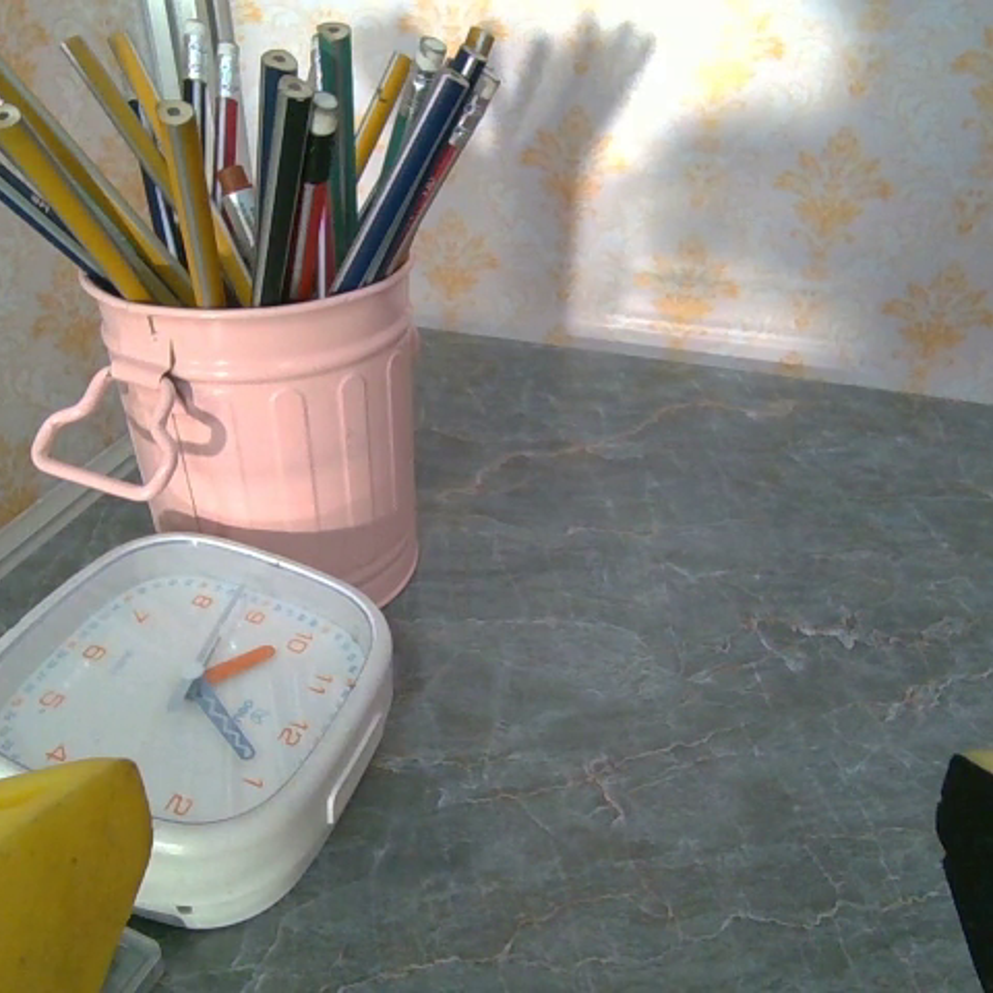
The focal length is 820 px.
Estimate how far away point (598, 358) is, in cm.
47.2
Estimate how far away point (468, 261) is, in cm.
49.9
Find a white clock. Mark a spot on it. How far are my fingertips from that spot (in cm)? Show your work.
Where the fingertips would meet: pixel (533, 799), depth: about 9.4 cm
White clock: pixel (185, 714), depth: about 19.9 cm
Forward = object depth - fingertip depth = 19.9 - 9.4 = 10.5 cm
Right of the fingertips: about -8.5 cm
Down from the fingertips: about 1.9 cm
Distance = sqrt(forward^2 + right^2 + down^2) = sqrt(10.5^2 + (-8.5)^2 + 1.9^2) = 13.6 cm
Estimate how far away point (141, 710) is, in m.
0.199
